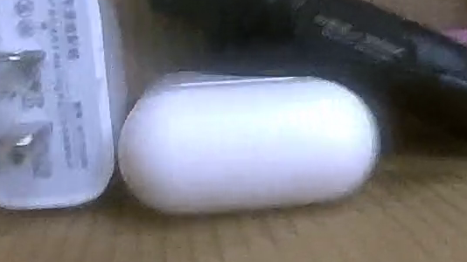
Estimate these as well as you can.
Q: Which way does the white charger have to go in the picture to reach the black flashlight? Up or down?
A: up
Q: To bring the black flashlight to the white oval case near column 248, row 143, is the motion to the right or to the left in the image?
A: left
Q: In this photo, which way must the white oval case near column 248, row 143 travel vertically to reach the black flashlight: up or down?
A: up
